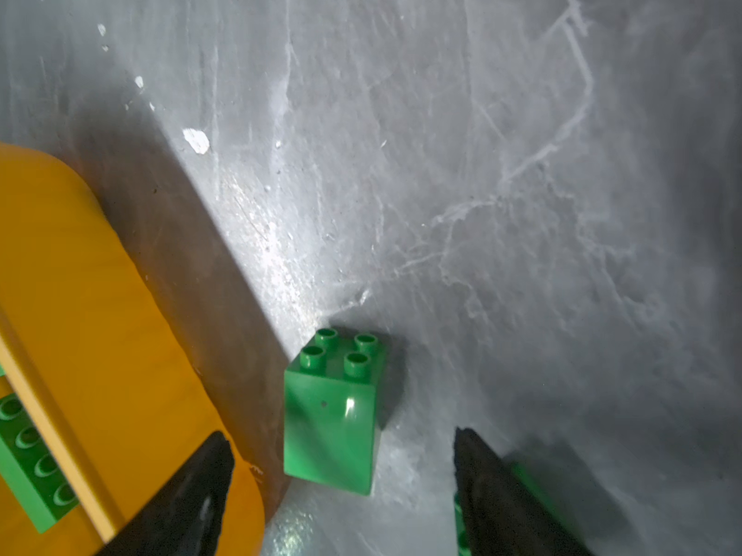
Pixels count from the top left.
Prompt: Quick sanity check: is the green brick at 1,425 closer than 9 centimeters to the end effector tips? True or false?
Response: false

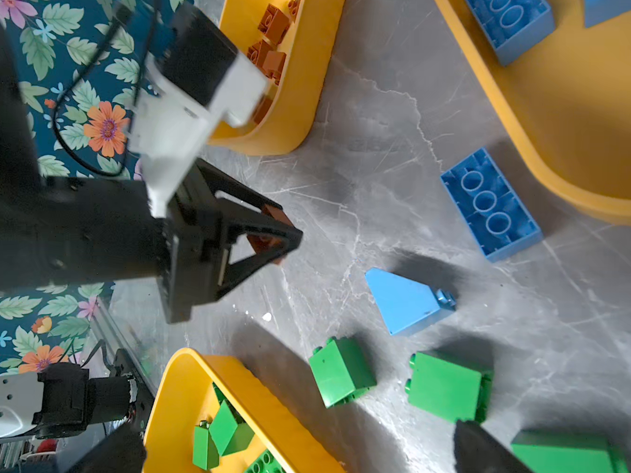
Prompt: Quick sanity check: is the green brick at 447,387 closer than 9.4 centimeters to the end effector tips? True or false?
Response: false

